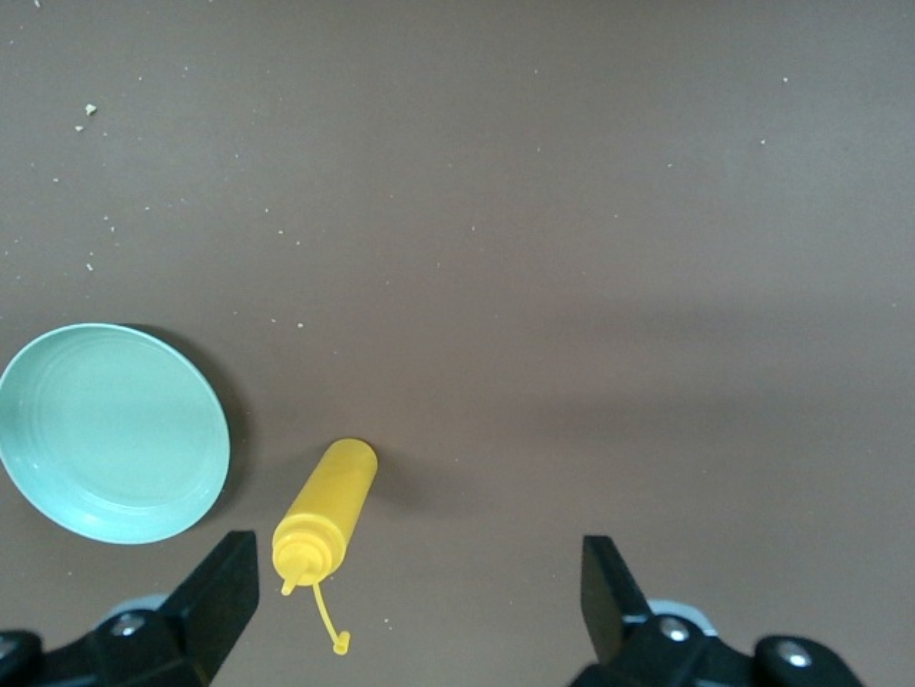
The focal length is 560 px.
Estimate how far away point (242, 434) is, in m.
0.48
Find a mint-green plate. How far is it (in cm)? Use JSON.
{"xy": [116, 432], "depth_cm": 48.1}
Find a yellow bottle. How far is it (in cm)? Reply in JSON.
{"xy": [312, 533], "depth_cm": 35.2}
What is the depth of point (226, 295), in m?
0.46
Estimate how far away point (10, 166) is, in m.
0.43
